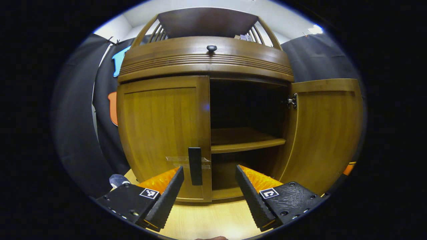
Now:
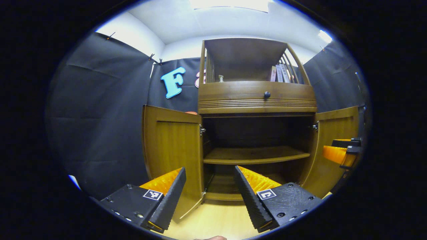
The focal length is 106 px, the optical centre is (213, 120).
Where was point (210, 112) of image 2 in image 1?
[128, 79]
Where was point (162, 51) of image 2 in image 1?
[126, 33]
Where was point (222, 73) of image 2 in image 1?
hidden
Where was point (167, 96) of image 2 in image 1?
[114, 74]
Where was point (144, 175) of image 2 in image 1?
[101, 169]
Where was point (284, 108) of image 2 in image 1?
[240, 68]
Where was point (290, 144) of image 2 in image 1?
[254, 126]
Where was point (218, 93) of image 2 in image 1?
[143, 54]
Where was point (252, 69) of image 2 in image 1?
hidden
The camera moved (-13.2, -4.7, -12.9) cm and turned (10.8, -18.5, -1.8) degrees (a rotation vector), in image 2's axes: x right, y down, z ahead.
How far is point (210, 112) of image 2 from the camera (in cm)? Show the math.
Match in image 1: (128, 79)
Lens distortion: too large to triangulate
Depth by eye ≈ 39.6 cm
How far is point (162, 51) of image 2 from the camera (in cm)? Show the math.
Match in image 1: (126, 33)
Lens distortion: too large to triangulate
Depth by eye ≈ 136.6 cm
